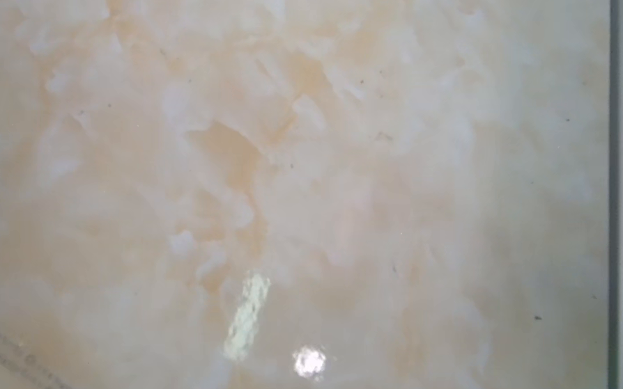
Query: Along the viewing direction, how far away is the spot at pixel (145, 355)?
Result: 0.099 meters.
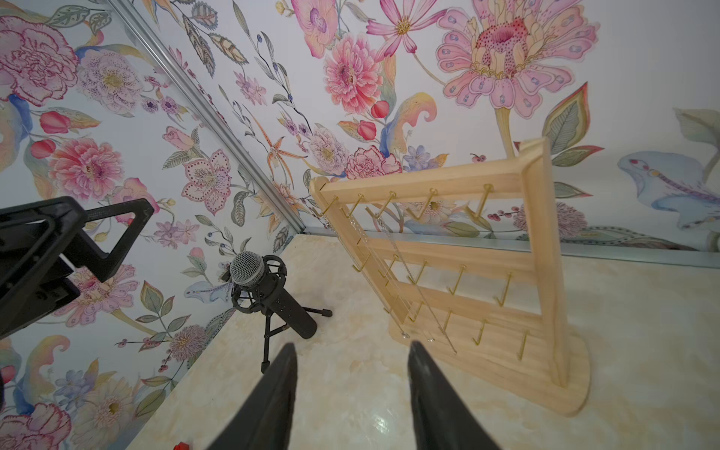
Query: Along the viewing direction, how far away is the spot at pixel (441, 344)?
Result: 0.364 meters.
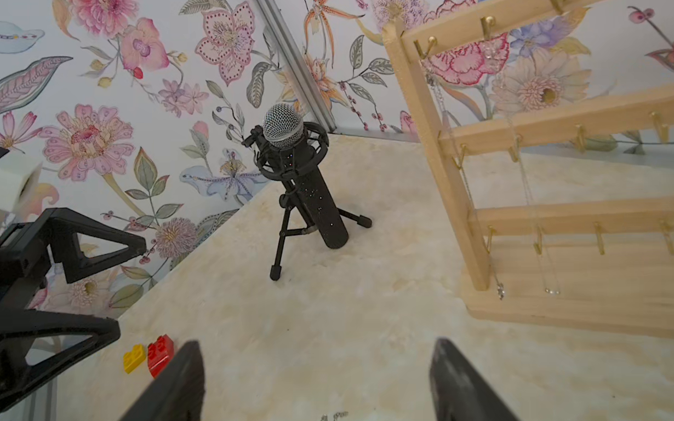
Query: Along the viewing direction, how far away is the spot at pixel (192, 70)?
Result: 0.743 meters.
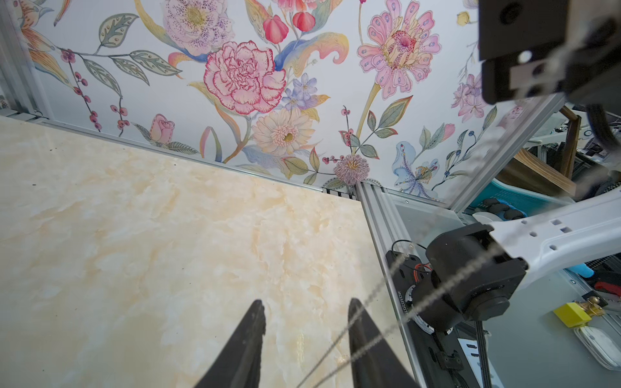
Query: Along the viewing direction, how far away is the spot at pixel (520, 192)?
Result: 0.591 meters.
